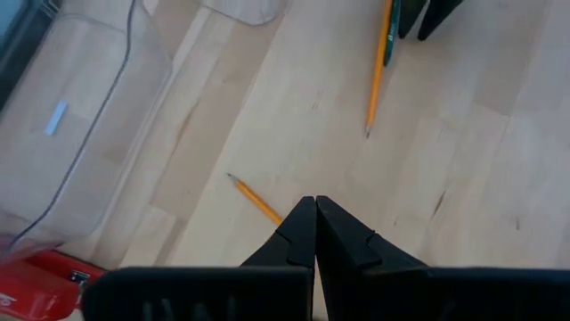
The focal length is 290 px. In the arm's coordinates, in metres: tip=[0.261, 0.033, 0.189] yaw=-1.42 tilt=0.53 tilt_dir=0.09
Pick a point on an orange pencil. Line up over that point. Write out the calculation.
Orange pencil: at (244, 188)
Going straight down, the gripper lands at: (291, 216)
Offset right in the image: about -0.050 m
Offset up in the image: about 0.029 m
Image right, in the arm's axes = (cos(yaw), sin(yaw)) = (cos(-1.42), sin(-1.42)) = (0.150, -0.989)
Image up, in the arm's axes = (-sin(yaw), cos(yaw)) = (0.989, 0.150)
Move = offset right * image right + offset up * image up = -0.050 * (0.150, -0.989) + 0.029 * (0.989, 0.150) = (0.021, 0.054) m
Target = tip + move = (0.261, 0.033) + (0.021, 0.054) = (0.282, 0.087) m
Length of the move = sqrt(0.021^2 + 0.054^2) = 0.058 m
Lined up already (within 0.02 m)? 0.058 >= 0.02, so no
